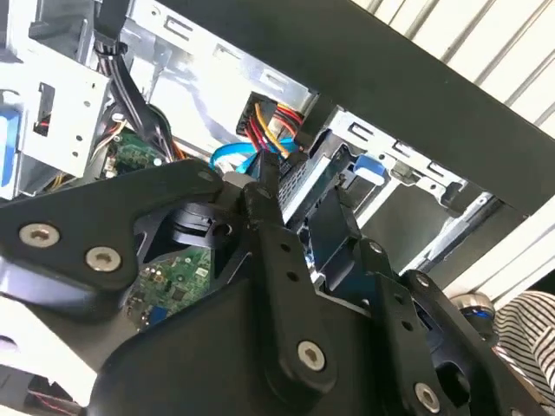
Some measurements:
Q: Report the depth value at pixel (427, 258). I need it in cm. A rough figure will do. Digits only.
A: 20
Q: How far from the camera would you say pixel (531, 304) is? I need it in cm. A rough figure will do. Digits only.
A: 71
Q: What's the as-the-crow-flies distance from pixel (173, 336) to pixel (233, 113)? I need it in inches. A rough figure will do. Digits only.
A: 12
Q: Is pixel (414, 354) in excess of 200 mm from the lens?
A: no
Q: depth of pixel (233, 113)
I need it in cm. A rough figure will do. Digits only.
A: 33
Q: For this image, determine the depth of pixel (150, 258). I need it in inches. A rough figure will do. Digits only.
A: 4
